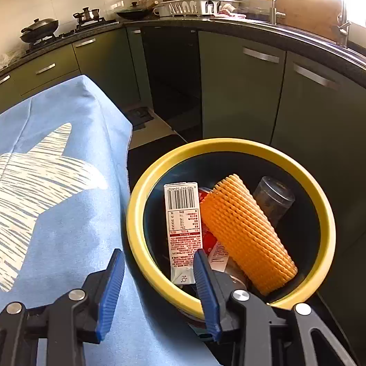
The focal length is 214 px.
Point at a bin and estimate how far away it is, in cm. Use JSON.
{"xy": [330, 219], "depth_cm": 17.6}
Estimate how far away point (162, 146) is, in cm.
131.8
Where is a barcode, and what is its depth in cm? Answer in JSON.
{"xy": [181, 197], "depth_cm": 23.4}
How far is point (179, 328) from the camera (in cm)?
17.9
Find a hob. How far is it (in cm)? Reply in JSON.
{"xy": [66, 35], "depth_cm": 110.8}
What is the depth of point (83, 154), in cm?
22.3
